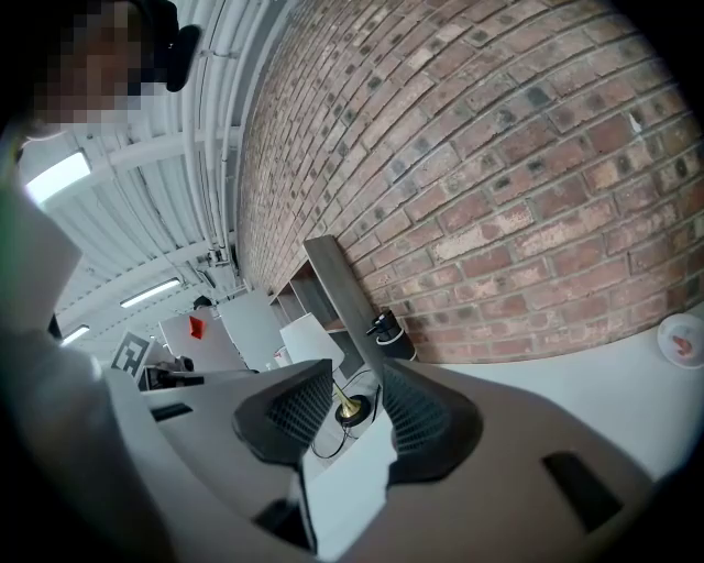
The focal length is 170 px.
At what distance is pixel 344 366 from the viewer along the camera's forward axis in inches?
28.73

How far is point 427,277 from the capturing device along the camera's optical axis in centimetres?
42.2

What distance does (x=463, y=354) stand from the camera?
0.42m

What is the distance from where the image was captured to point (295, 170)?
634 mm

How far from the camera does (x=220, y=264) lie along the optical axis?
98.33 inches

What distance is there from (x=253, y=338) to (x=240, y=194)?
4.604ft

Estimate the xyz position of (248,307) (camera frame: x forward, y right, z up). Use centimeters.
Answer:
(138.8, -101.4, -27.2)

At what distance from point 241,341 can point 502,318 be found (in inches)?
67.74

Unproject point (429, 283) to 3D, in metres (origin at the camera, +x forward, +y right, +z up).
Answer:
(0.423, 0.194, -0.013)

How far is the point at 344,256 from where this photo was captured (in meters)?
0.62

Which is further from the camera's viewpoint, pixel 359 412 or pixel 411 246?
pixel 359 412

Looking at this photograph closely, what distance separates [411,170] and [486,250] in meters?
0.24

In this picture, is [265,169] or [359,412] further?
[265,169]

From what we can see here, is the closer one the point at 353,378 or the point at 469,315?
the point at 469,315

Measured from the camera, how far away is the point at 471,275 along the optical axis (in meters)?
0.34

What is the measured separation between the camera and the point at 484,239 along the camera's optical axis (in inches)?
11.52

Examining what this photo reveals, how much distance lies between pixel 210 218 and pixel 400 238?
7.243ft

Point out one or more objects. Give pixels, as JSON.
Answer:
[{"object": "dish", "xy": [681, 341]}]
